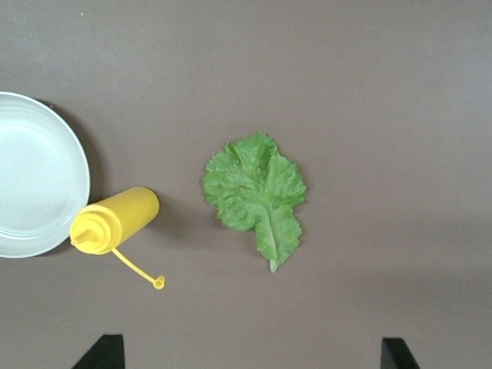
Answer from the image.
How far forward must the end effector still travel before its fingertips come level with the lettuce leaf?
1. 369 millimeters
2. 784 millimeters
1.

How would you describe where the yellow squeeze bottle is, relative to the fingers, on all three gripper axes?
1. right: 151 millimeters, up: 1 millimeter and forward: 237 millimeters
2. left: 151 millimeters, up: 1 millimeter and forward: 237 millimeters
2.

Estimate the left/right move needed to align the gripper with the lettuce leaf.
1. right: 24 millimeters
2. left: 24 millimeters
2.

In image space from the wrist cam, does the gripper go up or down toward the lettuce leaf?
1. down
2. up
2.

